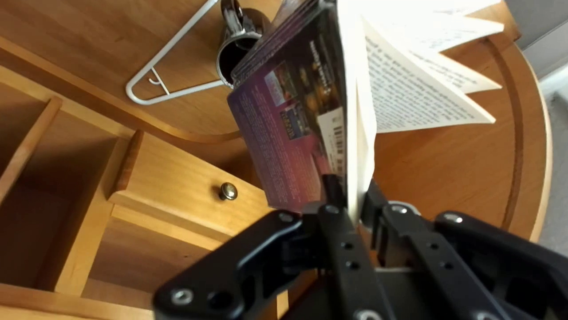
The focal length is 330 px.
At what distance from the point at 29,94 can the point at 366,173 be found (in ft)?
1.009

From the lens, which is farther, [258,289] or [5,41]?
[5,41]

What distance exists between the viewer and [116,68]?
45.1cm

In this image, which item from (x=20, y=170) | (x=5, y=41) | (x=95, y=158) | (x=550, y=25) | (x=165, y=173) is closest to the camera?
(x=20, y=170)

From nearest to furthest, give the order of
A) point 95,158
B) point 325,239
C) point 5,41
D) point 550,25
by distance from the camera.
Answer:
point 325,239 → point 95,158 → point 5,41 → point 550,25

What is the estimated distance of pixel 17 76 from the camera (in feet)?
0.955

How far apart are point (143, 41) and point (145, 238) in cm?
26.1

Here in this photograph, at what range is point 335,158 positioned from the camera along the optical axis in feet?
0.519

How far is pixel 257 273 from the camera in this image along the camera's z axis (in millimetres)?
101

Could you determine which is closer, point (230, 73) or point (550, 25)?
point (230, 73)

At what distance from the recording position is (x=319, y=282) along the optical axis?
3.65 inches

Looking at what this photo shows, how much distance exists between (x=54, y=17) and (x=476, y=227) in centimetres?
49.1

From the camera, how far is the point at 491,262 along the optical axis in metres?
0.106

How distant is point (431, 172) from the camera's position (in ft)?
1.389

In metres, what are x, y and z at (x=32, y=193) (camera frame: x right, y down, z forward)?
(-0.295, 0.037, 0.379)

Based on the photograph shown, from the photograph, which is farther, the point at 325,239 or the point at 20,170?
the point at 20,170

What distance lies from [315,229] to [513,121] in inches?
14.19

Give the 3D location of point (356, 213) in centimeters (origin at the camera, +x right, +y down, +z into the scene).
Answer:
(3.1, 2.3, 14.6)

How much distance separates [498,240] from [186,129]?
500 millimetres

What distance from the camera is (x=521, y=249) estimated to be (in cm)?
10.2

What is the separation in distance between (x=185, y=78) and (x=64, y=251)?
0.924 ft

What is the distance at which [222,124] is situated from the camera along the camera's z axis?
53.8cm

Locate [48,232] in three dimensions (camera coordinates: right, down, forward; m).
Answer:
(-0.270, 0.080, 0.369)
